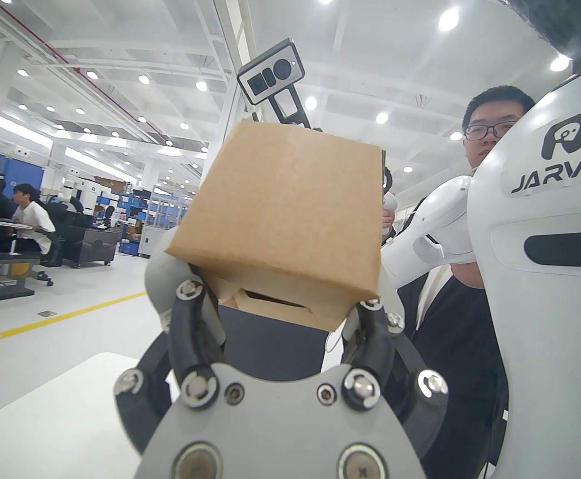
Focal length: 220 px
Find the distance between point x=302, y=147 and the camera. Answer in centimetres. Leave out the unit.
11.2
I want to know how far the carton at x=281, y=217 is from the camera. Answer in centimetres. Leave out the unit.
9.3
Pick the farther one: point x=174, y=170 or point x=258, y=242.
point x=174, y=170
